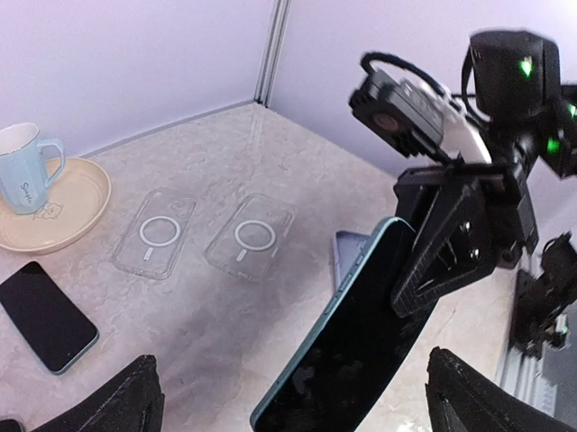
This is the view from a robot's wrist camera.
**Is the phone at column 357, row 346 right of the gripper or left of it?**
Right.

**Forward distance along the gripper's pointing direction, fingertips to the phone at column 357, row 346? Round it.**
Roughly 5 cm.

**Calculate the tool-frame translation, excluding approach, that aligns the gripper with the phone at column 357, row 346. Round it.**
Right by 4 cm / down by 5 cm.

